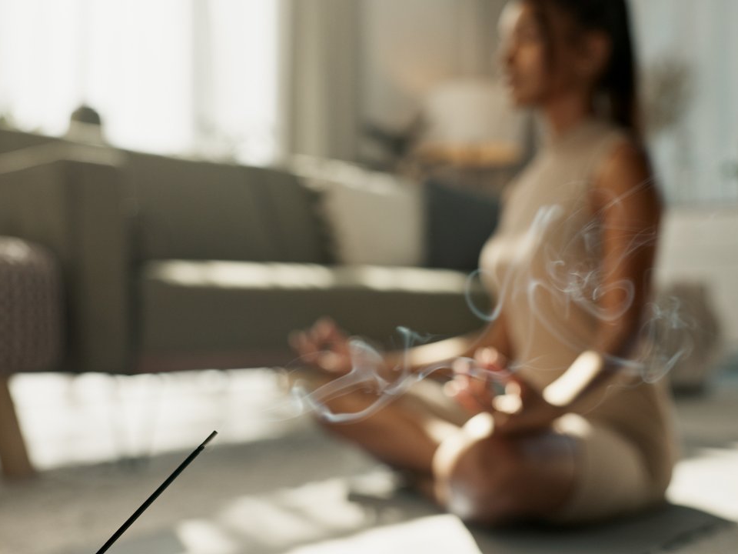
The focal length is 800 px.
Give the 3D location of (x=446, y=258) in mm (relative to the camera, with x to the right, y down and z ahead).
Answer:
(238, -58, 2467)

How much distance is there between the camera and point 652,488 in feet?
2.90

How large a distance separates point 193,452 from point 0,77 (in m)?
2.63

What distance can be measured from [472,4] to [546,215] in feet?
13.9

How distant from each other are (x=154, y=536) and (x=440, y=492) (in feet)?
1.07

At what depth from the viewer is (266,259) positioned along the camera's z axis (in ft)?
7.03

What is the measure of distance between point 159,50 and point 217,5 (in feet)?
1.33

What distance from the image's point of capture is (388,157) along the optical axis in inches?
162

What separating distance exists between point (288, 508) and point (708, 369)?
185 cm

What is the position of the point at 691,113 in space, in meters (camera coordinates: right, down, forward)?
(1.70, -0.86, 4.17)

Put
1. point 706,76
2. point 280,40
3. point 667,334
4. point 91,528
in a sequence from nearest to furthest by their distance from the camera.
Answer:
point 667,334
point 91,528
point 280,40
point 706,76

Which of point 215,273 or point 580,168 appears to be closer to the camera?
point 580,168

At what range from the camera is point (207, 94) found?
10.8ft

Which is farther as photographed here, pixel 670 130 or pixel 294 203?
pixel 670 130

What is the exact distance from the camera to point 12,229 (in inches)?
55.8

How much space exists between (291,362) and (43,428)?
0.83m

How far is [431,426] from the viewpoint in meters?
1.03

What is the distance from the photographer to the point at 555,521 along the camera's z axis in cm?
86

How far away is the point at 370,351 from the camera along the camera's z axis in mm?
1121

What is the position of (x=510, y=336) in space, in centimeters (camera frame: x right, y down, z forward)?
(18, 8, 104)

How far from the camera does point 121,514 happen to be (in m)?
0.99

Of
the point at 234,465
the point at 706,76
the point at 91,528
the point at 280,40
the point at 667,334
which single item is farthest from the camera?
the point at 706,76

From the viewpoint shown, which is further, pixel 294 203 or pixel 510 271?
pixel 294 203
